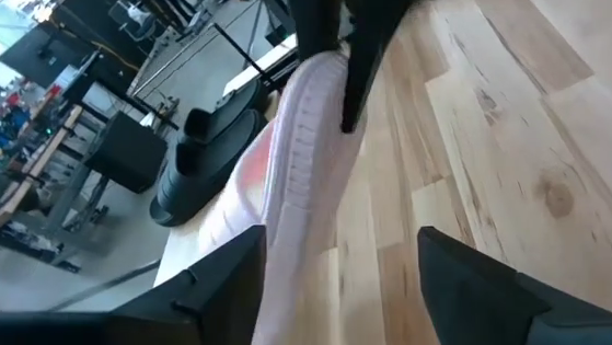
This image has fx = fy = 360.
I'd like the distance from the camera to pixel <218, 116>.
Approximately 602 mm.
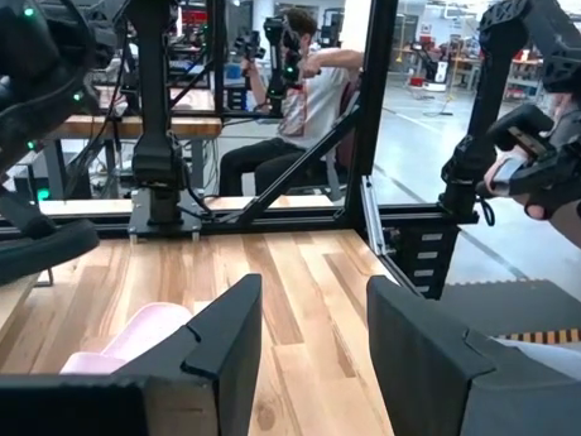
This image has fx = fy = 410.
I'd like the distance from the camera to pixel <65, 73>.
Approximately 317 mm.
